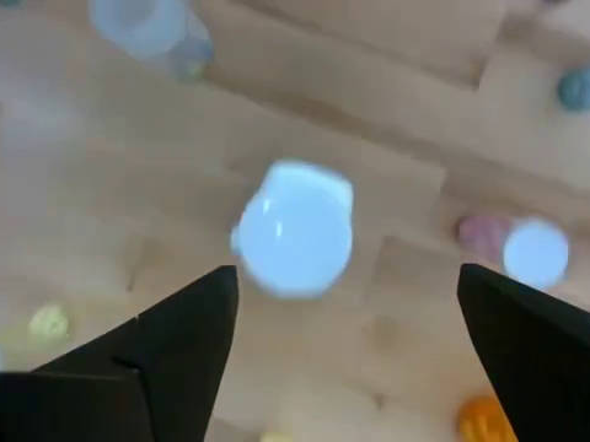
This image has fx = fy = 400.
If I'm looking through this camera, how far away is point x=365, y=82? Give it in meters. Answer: It's 0.212 m away.
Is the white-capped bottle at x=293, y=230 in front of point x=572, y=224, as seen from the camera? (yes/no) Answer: yes
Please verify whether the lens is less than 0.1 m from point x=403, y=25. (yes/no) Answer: no
